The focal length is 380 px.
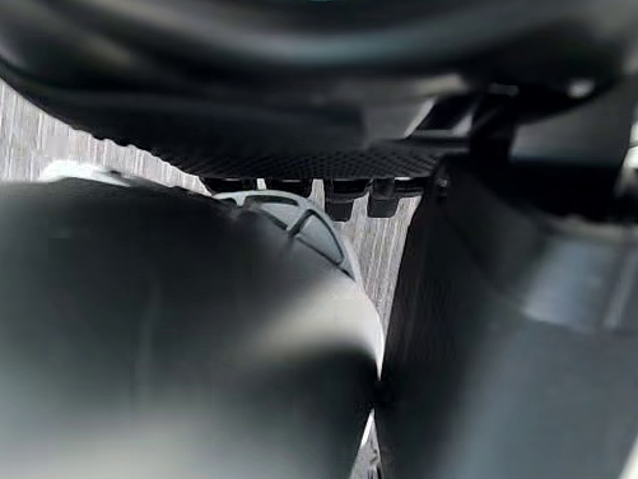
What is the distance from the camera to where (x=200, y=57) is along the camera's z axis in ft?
0.173

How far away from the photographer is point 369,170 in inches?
3.46

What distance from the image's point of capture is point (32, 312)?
52mm

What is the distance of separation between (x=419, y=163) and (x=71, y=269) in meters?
0.068

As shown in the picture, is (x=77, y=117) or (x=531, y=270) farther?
(x=77, y=117)

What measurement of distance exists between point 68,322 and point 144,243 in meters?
0.021

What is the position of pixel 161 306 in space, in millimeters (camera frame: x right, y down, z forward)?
(-27, 11, 63)

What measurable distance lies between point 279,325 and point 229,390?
0.061 feet

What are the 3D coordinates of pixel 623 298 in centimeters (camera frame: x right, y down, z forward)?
(3.4, 0.7, 4.3)

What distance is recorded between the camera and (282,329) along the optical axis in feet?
0.251

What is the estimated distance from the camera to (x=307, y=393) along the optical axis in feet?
0.232

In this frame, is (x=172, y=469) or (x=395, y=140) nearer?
(x=172, y=469)

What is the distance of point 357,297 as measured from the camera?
120 mm

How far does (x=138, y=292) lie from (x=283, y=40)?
4.4cm

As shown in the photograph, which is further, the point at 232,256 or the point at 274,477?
the point at 232,256

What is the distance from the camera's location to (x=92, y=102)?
0.062 meters

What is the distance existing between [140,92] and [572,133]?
0.061 m

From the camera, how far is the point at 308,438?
0.067m

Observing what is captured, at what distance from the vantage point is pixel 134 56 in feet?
0.175

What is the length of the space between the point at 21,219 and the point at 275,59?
0.048 meters

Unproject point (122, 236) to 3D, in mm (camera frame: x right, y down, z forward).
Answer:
(-36, -1, 69)
